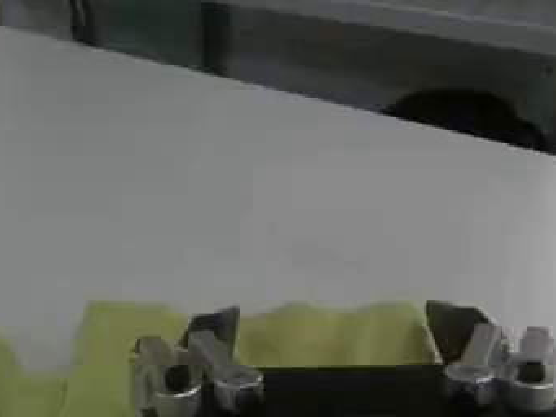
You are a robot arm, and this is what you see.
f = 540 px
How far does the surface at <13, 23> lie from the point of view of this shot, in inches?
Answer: About 75.1 in.
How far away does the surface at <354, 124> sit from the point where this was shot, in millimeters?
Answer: About 392 mm.
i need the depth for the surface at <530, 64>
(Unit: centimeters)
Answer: About 110.1 cm.
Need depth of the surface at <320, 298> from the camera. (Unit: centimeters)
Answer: About 24.9 cm.
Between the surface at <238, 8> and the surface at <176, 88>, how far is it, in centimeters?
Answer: About 105.9 cm.
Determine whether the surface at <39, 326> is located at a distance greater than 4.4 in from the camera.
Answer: Yes.
